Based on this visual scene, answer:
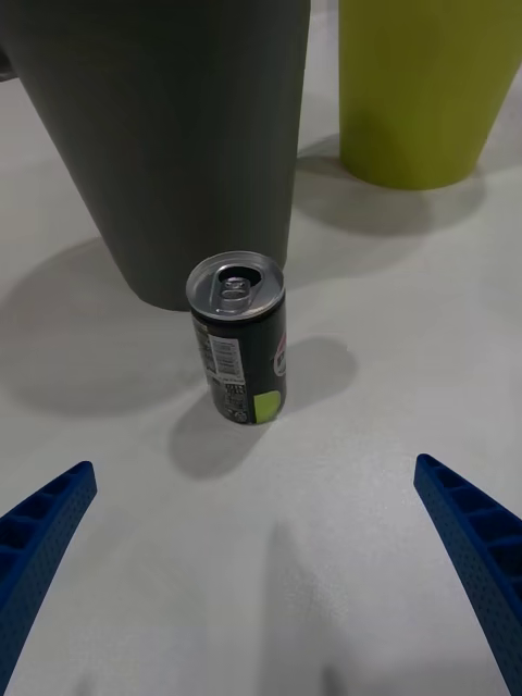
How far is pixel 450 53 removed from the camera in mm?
353

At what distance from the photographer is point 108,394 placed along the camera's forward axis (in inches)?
12.14

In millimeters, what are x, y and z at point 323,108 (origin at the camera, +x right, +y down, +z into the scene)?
(93, -351, 615)

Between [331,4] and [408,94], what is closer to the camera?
[408,94]

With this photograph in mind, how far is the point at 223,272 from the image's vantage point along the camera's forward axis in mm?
232

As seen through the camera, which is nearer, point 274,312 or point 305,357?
point 274,312

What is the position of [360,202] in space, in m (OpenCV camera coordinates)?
(0.106, -0.155, 0.448)

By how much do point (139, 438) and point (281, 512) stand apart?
105 millimetres

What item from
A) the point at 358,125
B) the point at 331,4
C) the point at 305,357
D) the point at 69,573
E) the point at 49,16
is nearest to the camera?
the point at 49,16

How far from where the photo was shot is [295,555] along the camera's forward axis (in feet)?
0.759

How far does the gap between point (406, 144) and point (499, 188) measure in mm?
118

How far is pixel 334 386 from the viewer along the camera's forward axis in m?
0.301

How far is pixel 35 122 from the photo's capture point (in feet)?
2.070

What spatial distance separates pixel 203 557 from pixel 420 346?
0.686 ft

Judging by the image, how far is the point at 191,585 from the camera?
0.739ft

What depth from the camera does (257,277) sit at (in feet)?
0.755

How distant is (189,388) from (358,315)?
145 millimetres

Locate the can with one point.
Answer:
(239,355)
